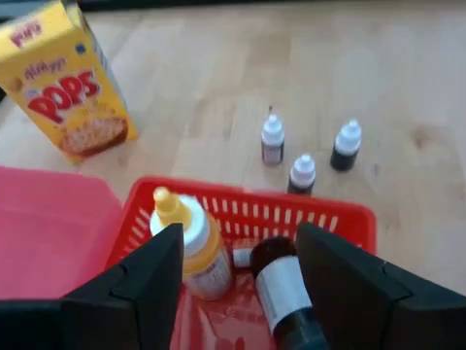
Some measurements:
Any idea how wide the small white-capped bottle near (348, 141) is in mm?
17mm
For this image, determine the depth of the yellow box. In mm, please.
226mm
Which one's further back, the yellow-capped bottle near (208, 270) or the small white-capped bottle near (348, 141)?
The small white-capped bottle
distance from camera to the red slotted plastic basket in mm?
206mm
